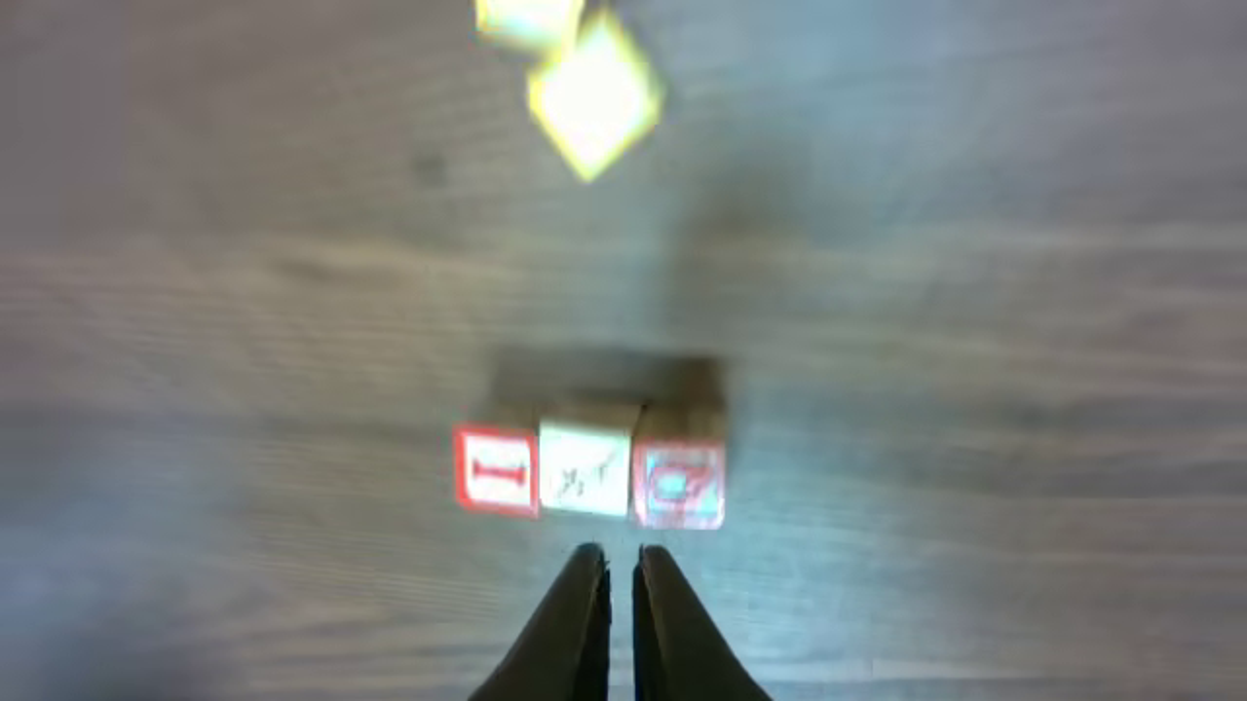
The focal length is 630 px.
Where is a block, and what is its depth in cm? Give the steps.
Location: (495, 450)
Opposite edges: (496, 427), (496, 513)
Apparent size = 513 - 427 = 86 px
Physical size ~ 3.1 cm
Depth = focal length * physical size / apparent size = 630 * 3.1 / 86 = 22.7 cm
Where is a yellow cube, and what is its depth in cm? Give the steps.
Location: (595, 90)
Opposite edges: (549, 136), (642, 55)
Apparent size = sqrt((642 - 549)**2 + (136 - 55)**2) = 123 px
Physical size ~ 3.4 cm
Depth = focal length * physical size / apparent size = 630 * 3.4 / 123 = 17.4 cm
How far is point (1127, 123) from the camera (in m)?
0.182
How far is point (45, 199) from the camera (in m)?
0.255
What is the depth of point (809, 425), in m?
0.224
